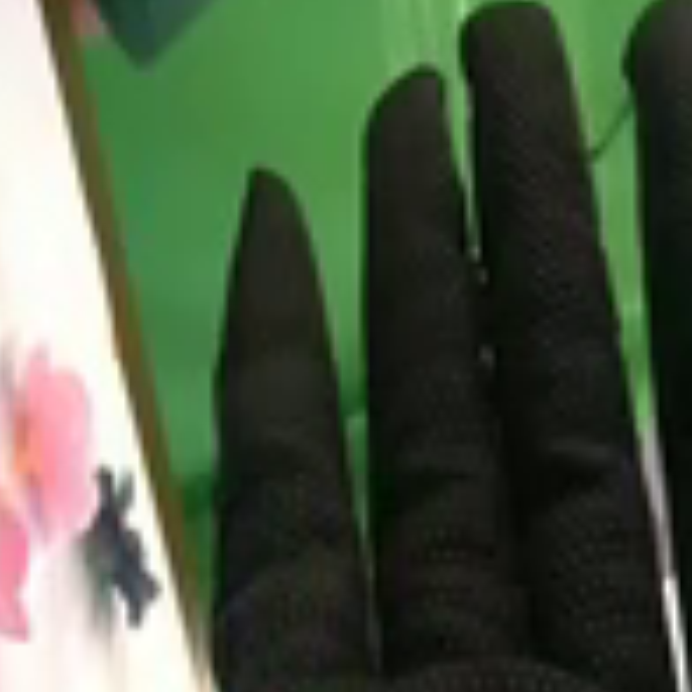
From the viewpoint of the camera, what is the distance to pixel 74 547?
36.0 centimetres

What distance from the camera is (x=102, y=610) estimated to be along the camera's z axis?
37.7 cm

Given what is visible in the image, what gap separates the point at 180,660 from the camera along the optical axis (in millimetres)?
470

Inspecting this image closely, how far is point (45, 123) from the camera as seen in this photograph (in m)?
0.41

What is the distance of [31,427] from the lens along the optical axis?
1.068 ft

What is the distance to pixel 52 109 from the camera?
42.6cm
